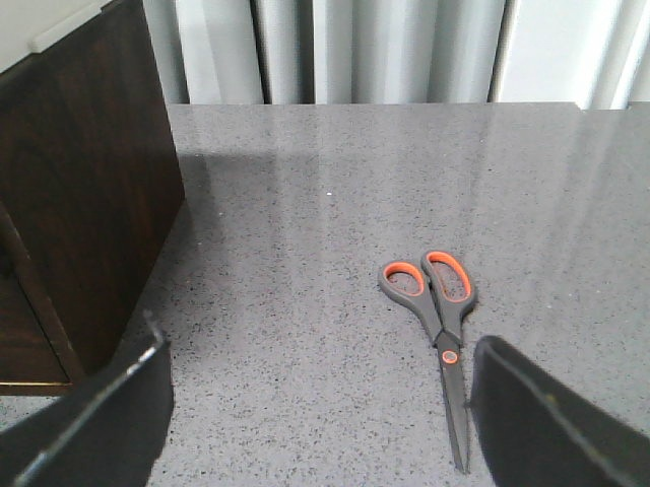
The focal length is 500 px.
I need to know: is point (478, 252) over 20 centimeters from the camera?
Yep
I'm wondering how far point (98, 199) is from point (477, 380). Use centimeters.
~30.8 centimeters
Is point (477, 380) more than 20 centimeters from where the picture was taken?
Nope
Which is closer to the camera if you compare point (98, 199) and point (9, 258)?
Point (9, 258)
